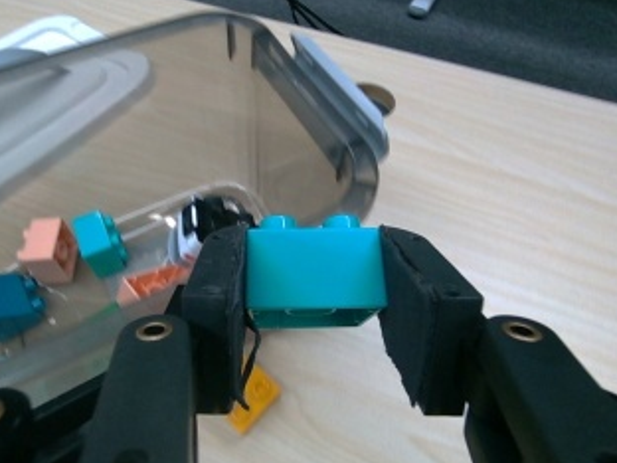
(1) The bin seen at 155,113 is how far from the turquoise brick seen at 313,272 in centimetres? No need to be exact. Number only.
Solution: 22
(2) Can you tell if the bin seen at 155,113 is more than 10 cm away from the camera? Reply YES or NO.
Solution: YES
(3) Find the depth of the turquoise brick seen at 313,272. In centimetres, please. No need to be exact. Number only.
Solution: 10
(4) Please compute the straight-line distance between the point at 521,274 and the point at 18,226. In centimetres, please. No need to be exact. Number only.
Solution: 35
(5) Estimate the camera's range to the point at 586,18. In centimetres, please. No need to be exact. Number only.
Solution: 164
